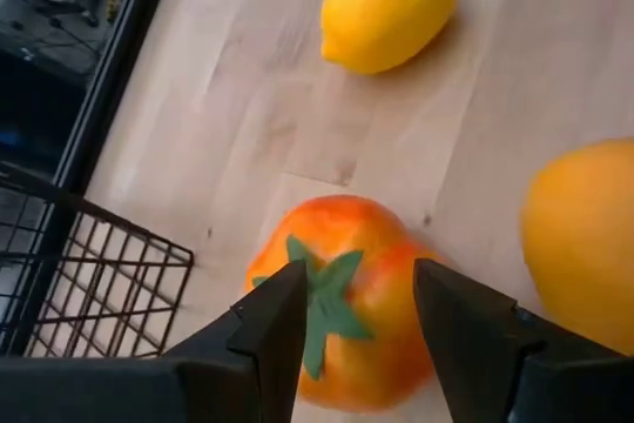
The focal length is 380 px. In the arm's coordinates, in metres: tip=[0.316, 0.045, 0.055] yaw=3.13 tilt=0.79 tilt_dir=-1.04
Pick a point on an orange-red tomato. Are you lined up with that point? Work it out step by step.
Orange-red tomato: pixel (338, 307)
Where the gripper would land, going straight down: (371, 286)
Gap right in the picture ~ -0.010 m
Gap up in the picture ~ -0.006 m
Picture right, in the arm's axes = (cos(yaw), sin(yaw)) = (cos(3.13), sin(3.13)) = (-1.000, 0.012)
Picture up, in the arm's axes = (-sin(yaw), cos(yaw)) = (-0.012, -1.000)
Move = gap right * picture right + gap up * picture up = -0.010 * (-1.000, 0.012) + (-0.006) * (-0.012, -1.000) = (0.010, 0.006) m
Goal = tip + move = (0.316, 0.045) + (0.010, 0.006) = (0.326, 0.051) m
Distance to move = sqrt(0.010**2 + 0.006**2) = 0.012 m
Lined up (within 0.02 m)? 0.012 < 0.02, so yes
